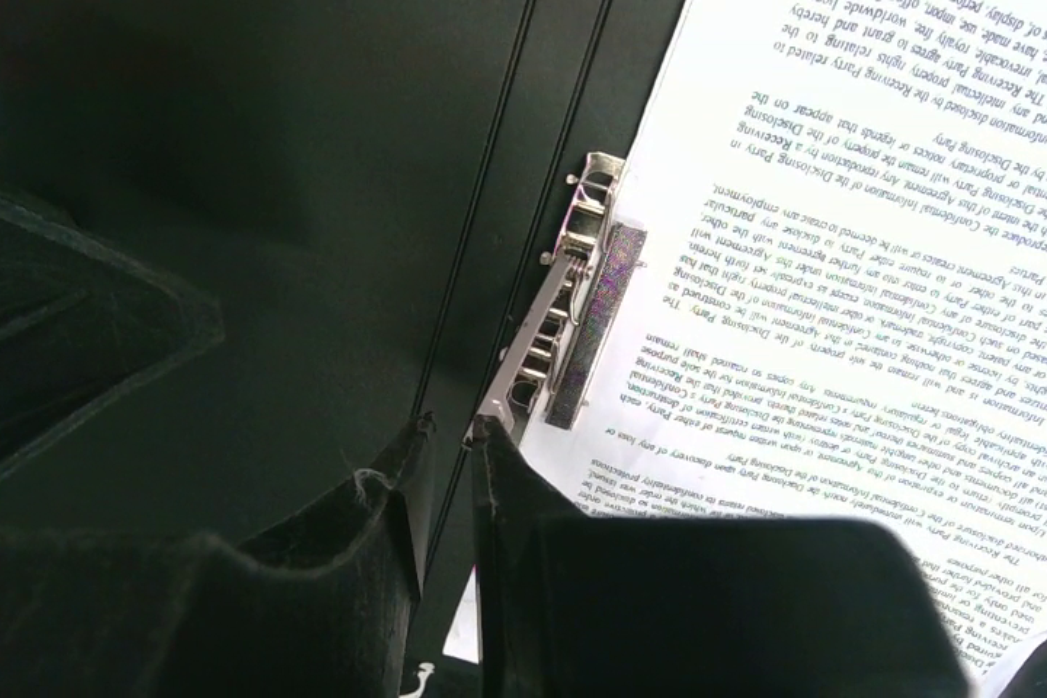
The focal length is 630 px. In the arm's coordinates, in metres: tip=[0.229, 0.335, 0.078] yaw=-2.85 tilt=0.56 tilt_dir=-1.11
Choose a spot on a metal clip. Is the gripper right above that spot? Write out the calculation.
Metal clip: pixel (525, 378)
Where the gripper would land: (475, 351)
Offset right in the picture: about 0.016 m
Offset up in the picture: about -0.009 m
Picture right, in the arm's axes = (cos(yaw), sin(yaw)) = (cos(-2.85), sin(-2.85)) = (-0.958, -0.287)
Picture up, in the arm's axes = (-sin(yaw), cos(yaw)) = (0.287, -0.958)
Move = offset right * picture right + offset up * picture up = 0.016 * (-0.958, -0.287) + (-0.009) * (0.287, -0.958) = (-0.018, 0.004) m
Goal = tip + move = (0.229, 0.335) + (-0.018, 0.004) = (0.211, 0.339) m
Length of the move = sqrt((-0.018)^2 + 0.004^2) = 0.018 m
Lined up (within 0.02 m)? 0.018 < 0.02, so yes
